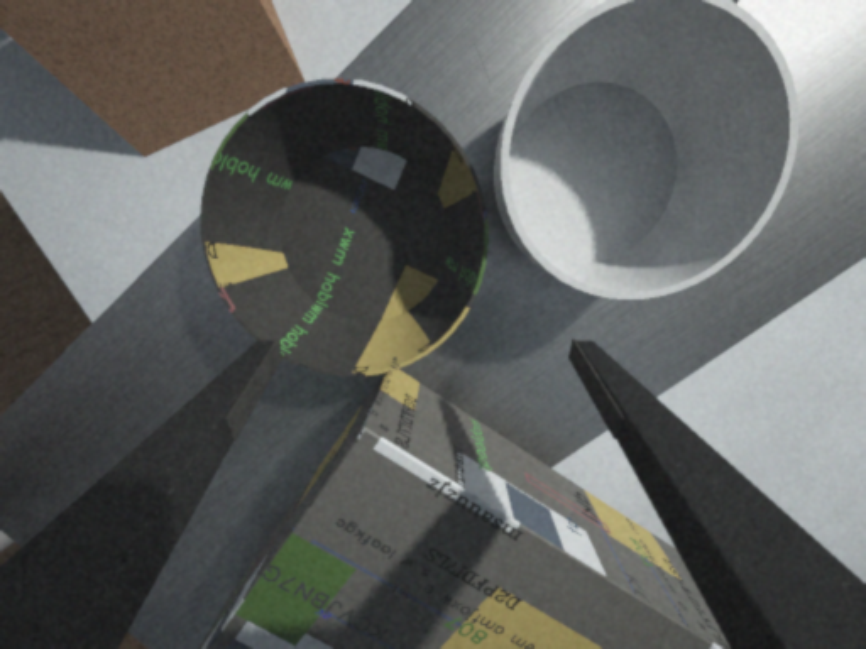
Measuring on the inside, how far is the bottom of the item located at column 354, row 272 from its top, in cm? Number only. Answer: 4.2
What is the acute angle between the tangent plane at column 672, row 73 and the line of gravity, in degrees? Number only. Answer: 10
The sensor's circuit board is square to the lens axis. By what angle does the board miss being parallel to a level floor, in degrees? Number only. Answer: 14
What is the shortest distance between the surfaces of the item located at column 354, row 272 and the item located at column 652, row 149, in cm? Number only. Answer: 0.6
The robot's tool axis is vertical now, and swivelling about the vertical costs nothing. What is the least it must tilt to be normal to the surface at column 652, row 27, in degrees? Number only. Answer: 87
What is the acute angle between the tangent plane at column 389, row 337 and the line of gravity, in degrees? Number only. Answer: 20
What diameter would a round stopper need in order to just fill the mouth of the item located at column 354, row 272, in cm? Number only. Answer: 11.6
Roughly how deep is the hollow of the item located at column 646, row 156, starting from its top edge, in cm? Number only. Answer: 5.5
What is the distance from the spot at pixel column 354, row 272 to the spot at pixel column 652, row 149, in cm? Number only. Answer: 15.9
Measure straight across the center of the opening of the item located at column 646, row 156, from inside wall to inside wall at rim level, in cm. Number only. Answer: 9.7
